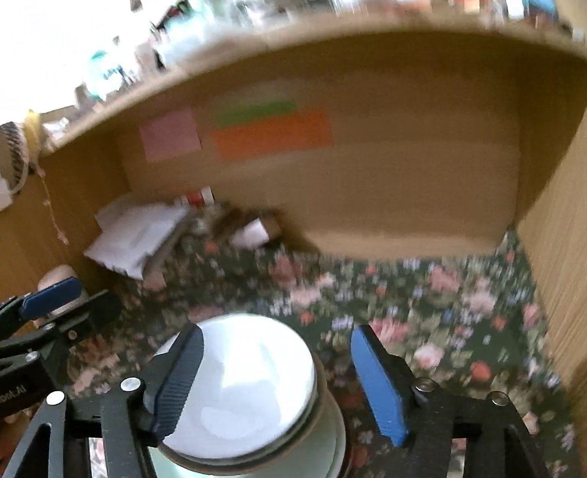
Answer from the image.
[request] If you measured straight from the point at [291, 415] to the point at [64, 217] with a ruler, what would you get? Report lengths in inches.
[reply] 20.4 in
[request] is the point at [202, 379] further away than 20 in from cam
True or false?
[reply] false
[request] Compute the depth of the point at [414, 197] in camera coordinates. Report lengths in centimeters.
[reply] 41.6 cm
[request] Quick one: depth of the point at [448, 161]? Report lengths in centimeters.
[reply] 37.0 cm
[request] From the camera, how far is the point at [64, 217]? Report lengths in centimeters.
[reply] 38.9 cm
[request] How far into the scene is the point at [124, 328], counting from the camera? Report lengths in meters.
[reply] 0.397 m
